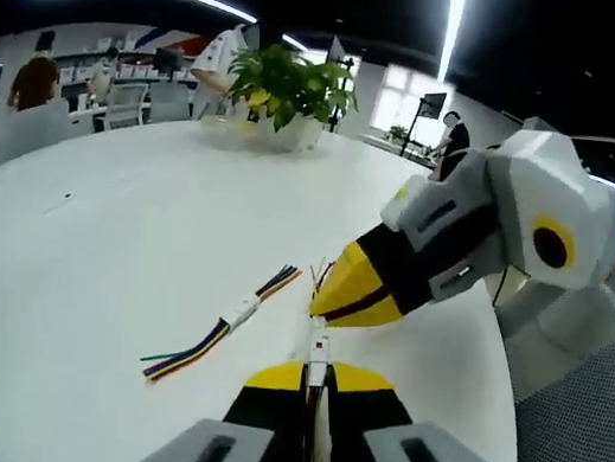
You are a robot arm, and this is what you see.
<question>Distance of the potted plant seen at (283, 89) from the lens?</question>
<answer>571 mm</answer>
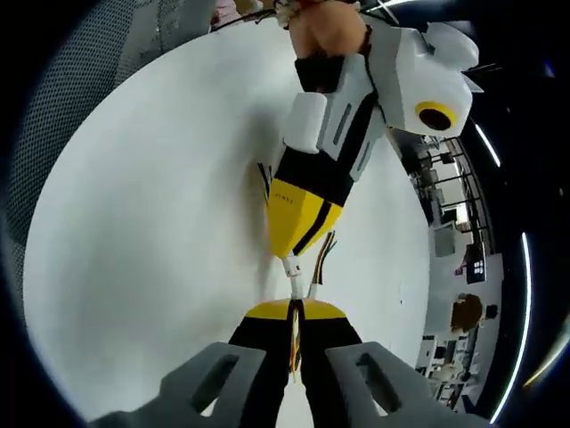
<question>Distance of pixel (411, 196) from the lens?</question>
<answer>648 mm</answer>
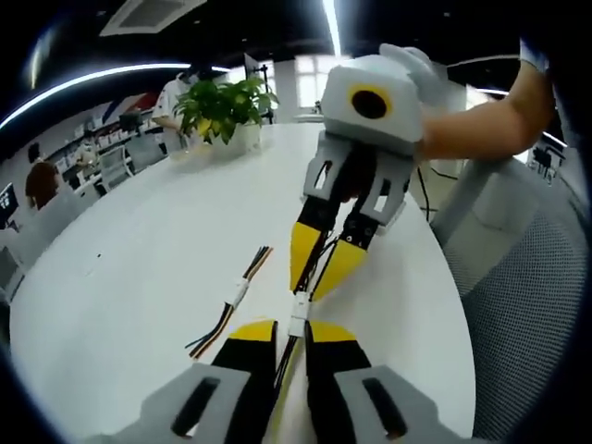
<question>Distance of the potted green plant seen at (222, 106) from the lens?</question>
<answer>518 mm</answer>
